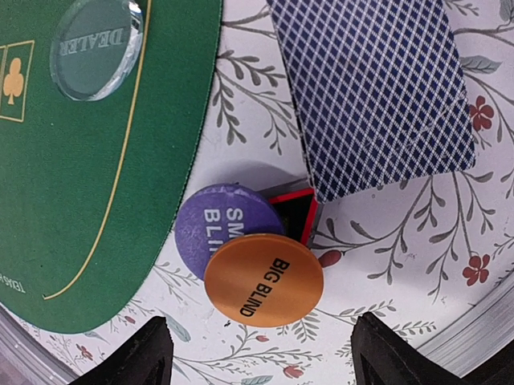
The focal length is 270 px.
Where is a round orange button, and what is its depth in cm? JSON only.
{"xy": [263, 277], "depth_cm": 10.2}
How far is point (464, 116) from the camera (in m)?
0.07
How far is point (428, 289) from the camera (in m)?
0.11
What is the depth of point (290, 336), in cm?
12.9
